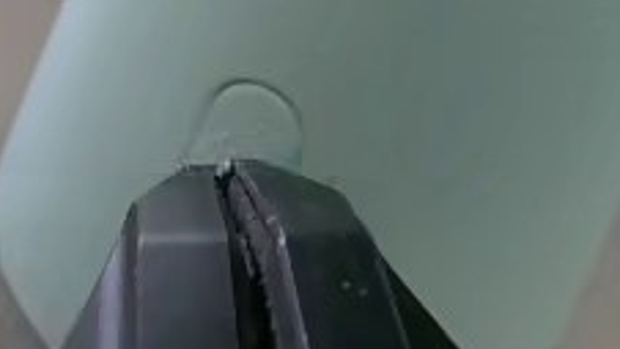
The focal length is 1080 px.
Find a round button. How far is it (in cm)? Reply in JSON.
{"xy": [245, 122], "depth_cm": 10.8}
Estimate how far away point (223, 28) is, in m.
0.107
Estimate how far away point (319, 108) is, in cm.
10.6
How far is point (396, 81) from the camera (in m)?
0.104
